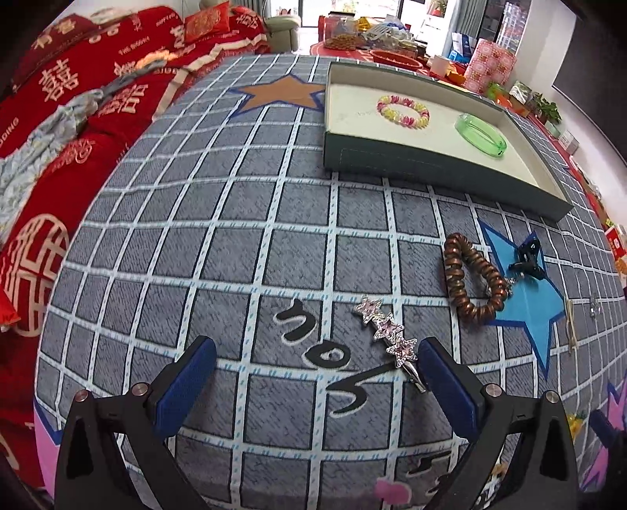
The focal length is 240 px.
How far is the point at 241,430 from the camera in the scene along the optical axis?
9.6 cm

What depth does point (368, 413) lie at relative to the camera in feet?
0.339

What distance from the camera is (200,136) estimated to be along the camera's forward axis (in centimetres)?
19.9

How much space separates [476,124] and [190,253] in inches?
14.43

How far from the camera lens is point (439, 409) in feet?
0.337

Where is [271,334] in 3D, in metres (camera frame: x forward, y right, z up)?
(0.120, -0.023, -0.034)

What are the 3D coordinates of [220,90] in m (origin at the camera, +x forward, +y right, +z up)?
(0.256, -0.137, 0.255)

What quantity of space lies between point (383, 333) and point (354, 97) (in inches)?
10.55

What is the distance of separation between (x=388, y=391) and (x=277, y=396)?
0.183ft

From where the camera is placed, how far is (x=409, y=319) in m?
0.125

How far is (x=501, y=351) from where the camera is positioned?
116mm

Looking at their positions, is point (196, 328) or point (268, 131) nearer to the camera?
point (196, 328)

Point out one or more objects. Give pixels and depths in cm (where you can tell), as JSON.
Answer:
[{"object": "beaded bracelet", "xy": [403, 112]}, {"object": "brown spiral hair tie", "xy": [472, 281]}, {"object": "green bangle", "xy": [481, 135]}, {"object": "open box", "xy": [443, 169], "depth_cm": 15.4}, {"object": "star hair clip", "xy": [388, 337], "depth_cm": 12.0}, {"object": "grey checked cloth", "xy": [219, 235], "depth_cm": 14.5}]

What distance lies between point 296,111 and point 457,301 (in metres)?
0.234

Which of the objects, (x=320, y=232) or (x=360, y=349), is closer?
(x=360, y=349)

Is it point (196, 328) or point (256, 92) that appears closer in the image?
point (196, 328)

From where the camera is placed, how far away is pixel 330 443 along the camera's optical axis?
96 millimetres

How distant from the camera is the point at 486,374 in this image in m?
0.110
